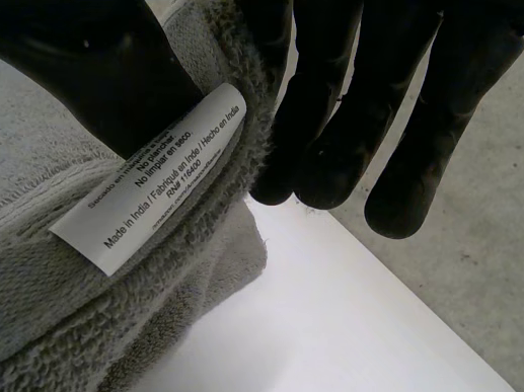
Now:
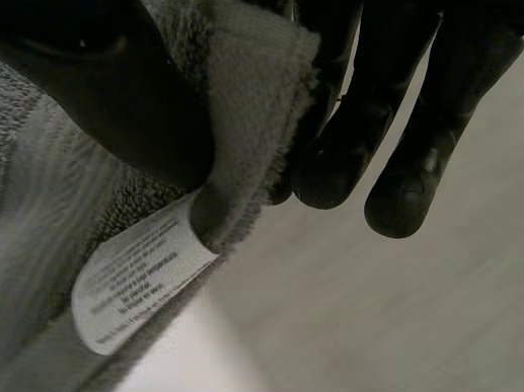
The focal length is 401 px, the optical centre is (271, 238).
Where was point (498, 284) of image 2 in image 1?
out of view
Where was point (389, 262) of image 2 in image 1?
[481, 105]
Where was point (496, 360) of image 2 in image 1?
out of view
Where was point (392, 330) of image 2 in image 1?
[493, 164]
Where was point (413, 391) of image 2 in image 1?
[520, 210]
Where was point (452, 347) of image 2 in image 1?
out of view
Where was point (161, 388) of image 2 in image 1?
[319, 245]
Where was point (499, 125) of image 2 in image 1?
out of view
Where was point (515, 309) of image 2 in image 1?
out of view
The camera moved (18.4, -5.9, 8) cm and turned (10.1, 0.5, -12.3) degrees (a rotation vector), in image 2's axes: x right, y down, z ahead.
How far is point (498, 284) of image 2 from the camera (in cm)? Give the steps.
Match in image 1: out of view, so can't triangulate
Depth: about 51.6 cm
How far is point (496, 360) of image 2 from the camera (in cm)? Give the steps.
Match in image 1: out of view, so can't triangulate
Depth: about 50.8 cm
